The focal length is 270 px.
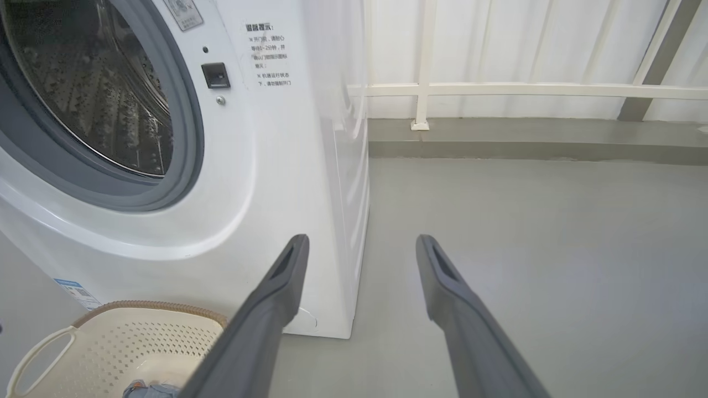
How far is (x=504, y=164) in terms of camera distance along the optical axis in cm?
92.5

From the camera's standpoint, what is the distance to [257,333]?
6.1 centimetres

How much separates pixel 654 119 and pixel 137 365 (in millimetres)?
1737

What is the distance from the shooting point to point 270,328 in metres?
0.06

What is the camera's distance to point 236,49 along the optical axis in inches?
8.18

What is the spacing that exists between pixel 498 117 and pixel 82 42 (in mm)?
1200

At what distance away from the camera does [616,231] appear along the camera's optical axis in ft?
2.10

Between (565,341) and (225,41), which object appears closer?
(225,41)

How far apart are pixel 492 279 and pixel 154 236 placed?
0.61 meters

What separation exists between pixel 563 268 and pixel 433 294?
0.66 metres

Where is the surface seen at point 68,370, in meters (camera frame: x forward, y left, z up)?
(0.374, 0.419, -0.256)

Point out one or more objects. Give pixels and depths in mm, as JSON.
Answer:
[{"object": "white railing", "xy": [497, 88], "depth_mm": 893}, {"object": "latch socket", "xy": [215, 74], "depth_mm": 236}]

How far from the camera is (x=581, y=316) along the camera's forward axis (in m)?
0.48

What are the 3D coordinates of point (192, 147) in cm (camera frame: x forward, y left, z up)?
(28.4, 16.8, 5.3)

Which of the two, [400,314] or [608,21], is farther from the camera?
[608,21]

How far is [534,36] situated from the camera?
0.84 metres

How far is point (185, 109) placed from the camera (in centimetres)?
25.9

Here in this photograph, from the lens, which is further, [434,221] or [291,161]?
[434,221]
